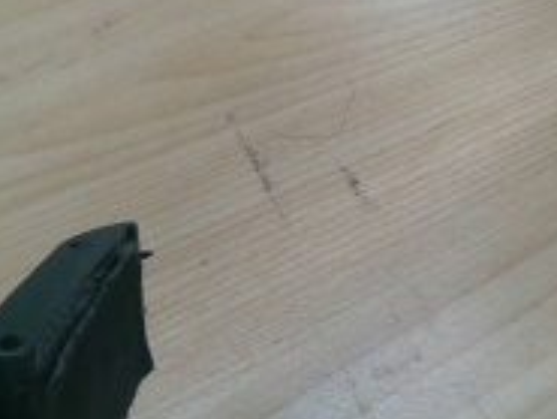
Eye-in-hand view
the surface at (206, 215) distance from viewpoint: 6.9 inches
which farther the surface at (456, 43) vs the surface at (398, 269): the surface at (456, 43)
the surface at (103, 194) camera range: 7.2 inches
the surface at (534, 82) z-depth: 7.4 inches
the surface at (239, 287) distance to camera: 6.5 inches
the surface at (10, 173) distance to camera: 7.4 inches
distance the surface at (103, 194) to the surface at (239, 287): 1.9 inches
